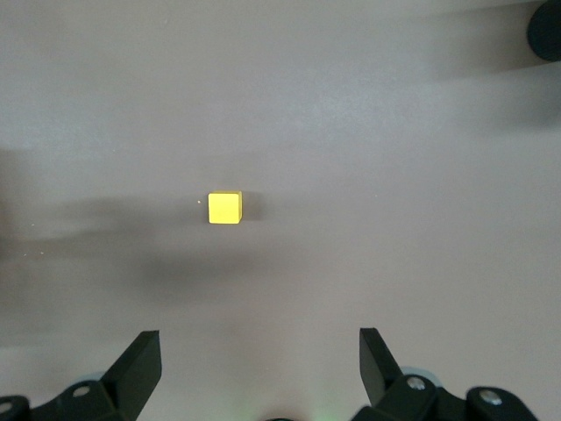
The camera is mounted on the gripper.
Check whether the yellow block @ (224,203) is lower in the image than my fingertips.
No.
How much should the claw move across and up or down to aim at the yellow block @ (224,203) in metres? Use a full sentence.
The in-plane displacement between the gripper axis and the yellow block @ (224,203) amounts to 0.079 m to the left and 0.028 m up.
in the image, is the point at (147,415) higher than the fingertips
No.
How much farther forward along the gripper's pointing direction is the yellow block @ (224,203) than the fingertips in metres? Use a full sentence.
Looking down the gripper's axis, the fingertips are behind the yellow block @ (224,203) by 0.391 m.
